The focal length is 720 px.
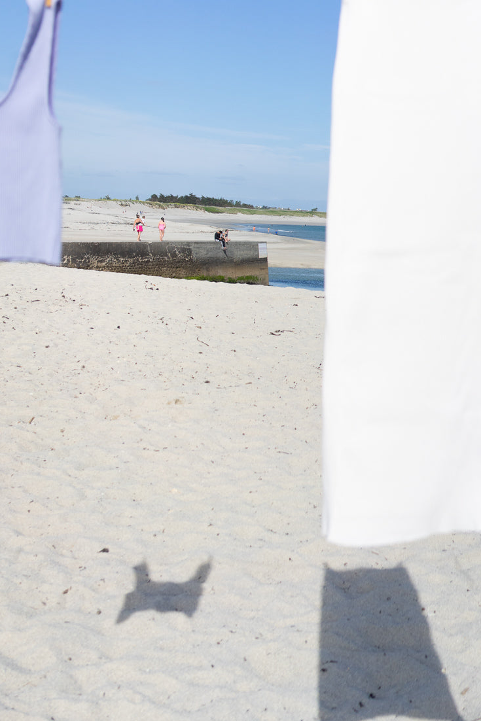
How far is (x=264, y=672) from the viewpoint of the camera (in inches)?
127

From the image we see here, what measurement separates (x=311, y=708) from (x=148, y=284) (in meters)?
10.6

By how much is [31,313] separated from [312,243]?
3994cm

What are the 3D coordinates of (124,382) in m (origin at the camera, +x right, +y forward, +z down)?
(-1.17, 7.23, 0.22)

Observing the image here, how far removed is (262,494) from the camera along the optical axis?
4.97 m

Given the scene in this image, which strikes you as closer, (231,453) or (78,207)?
(231,453)

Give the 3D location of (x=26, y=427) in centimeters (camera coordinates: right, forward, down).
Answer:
(-175, 590, 54)

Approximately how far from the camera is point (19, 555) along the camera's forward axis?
4054 millimetres

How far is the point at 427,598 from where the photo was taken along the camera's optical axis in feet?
12.6

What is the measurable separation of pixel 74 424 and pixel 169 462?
3.61 feet

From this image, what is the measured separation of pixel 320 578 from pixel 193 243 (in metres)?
17.2

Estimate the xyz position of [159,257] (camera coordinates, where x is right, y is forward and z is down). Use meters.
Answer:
(-2.22, 19.40, -2.82)

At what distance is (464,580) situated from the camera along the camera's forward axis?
403 cm

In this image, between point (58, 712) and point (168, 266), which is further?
point (168, 266)

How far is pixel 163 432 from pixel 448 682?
3.28m

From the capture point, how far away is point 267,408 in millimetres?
6787

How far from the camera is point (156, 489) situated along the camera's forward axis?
499 cm

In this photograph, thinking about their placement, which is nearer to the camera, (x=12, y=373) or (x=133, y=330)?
(x=12, y=373)

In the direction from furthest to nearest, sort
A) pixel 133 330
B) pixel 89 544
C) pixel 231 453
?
pixel 133 330 → pixel 231 453 → pixel 89 544

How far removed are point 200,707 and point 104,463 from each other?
8.50 ft

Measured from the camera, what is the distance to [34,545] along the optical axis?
4.18 metres

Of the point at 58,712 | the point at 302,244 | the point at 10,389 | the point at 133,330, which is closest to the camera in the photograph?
the point at 58,712

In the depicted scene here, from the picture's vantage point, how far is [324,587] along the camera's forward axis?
3922 mm
